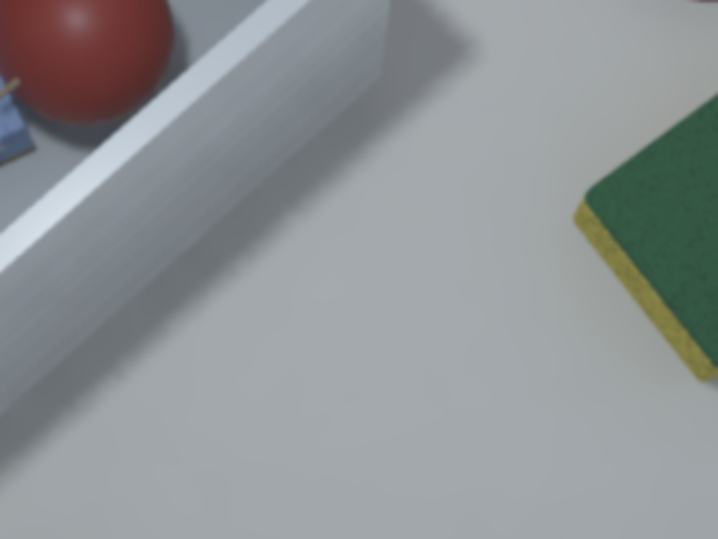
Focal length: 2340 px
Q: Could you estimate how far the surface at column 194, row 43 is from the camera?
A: around 81.5 centimetres
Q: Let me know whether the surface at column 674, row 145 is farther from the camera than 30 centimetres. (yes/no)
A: yes
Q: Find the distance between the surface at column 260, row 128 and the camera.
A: around 73.4 centimetres
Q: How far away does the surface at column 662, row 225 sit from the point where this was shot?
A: around 76.9 centimetres
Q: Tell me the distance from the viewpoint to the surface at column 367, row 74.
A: around 79.3 centimetres
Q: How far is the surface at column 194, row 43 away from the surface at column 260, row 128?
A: around 9.1 centimetres
